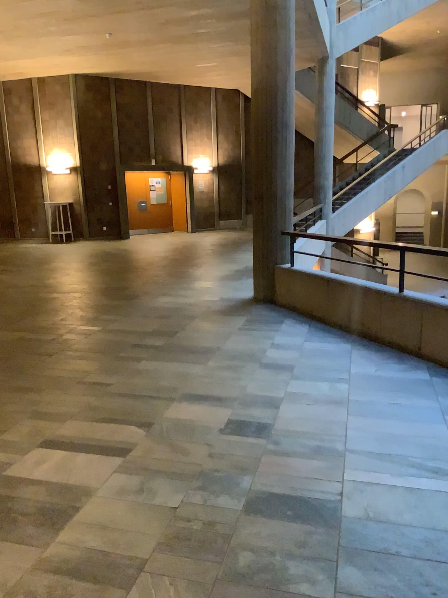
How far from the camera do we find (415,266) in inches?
180

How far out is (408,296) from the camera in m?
4.39

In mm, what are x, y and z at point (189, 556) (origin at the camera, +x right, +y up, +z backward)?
(-141, -1091, -2057)

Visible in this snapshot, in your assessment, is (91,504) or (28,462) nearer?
(91,504)

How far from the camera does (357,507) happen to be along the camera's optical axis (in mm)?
2334

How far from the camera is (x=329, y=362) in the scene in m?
4.26

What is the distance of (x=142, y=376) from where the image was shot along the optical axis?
407 centimetres

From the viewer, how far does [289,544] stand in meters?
2.11

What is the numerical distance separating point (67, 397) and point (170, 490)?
1.49 m

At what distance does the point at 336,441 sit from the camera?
9.61ft

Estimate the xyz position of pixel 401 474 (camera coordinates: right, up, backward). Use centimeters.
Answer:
(93, -94, -258)

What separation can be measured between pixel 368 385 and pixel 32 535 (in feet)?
8.21

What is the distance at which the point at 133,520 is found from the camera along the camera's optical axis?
7.49ft

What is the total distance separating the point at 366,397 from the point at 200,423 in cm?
120

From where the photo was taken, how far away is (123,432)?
3.13m

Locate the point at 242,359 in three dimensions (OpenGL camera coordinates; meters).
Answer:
(0.17, -0.60, -4.41)

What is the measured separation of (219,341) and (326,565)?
3.03 meters

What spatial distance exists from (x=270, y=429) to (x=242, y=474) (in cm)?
52

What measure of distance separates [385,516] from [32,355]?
11.4 feet
